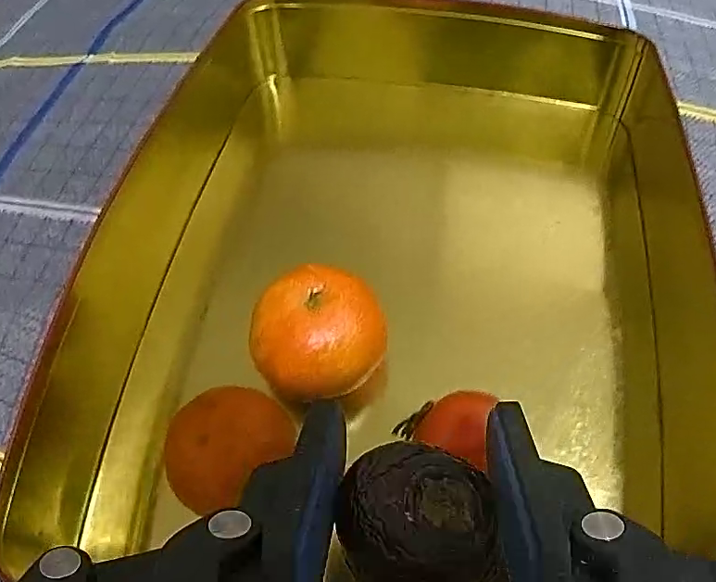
Relative to the camera, the point at (490, 176) sits at a depth of 22cm.
The depth of the point at (260, 4) is 22cm.
The estimated depth of the red tomato at (458, 424) from the camera is 14cm.
